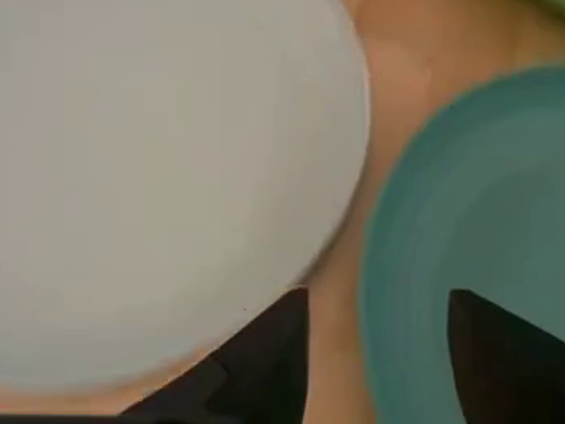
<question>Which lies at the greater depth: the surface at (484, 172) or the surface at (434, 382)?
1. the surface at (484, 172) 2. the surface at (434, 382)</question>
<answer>1</answer>
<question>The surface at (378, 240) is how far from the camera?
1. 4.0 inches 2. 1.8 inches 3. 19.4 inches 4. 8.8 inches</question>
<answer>4</answer>
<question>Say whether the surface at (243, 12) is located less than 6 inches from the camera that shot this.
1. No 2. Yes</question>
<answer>1</answer>
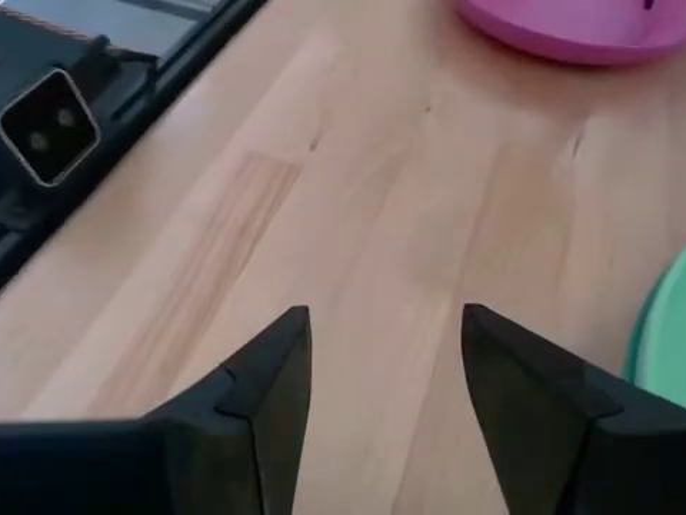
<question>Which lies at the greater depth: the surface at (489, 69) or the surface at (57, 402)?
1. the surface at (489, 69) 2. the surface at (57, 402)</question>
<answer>1</answer>
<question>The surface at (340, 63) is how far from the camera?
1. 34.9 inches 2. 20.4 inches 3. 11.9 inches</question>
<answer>3</answer>
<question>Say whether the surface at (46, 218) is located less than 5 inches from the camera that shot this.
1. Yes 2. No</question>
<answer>2</answer>
